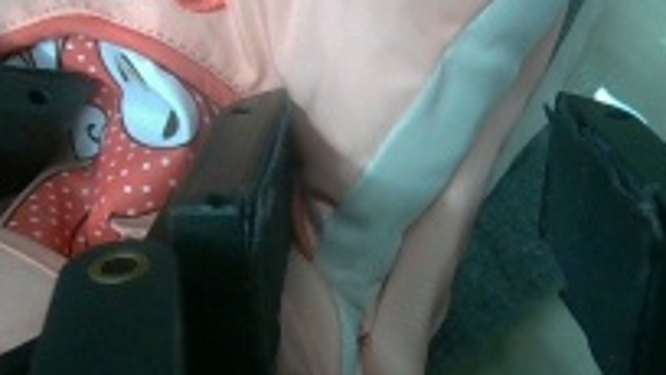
Input: For this image, determine the depth of the spot at (543, 347). (Unit: millimetres)
Output: The camera is 161 mm from the spot at (543, 347).
Input: How much distance separates the camera from the spot at (174, 171) in millimetres?
Output: It's about 86 mm away.
Input: I'd like the distance from the camera to the spot at (301, 210). (Unit: millimetres)
Output: Looks like 92 mm.
Input: Need depth of the spot at (37, 197) from the camera. (Unit: millimetres)
Output: 90 mm, roughly.
Input: how far away is the spot at (171, 47) from the camera in this shot
(Unit: millimetres)
Output: 86 mm.
Input: How far apart are the spot at (491, 30) and the spot at (174, 171) in real space, point to point in millimetres?
Output: roughly 41 mm
